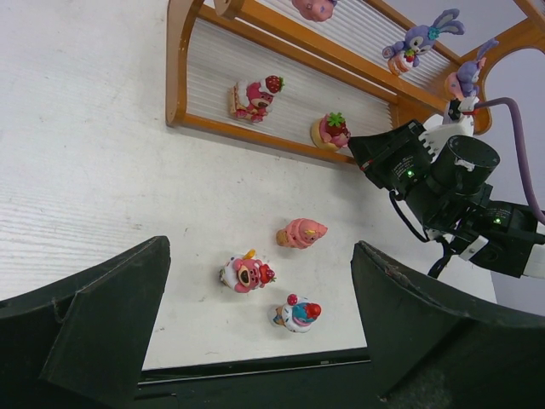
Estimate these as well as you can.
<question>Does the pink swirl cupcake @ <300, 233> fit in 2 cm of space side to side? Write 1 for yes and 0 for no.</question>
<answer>0</answer>
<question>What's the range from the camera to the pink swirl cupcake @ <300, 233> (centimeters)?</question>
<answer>39.9 cm.</answer>
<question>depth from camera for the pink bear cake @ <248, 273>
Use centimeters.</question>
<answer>33.2 cm.</answer>
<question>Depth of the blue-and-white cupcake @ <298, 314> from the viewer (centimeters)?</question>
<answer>35.9 cm.</answer>
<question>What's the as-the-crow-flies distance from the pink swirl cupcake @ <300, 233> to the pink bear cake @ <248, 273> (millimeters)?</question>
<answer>94 mm.</answer>
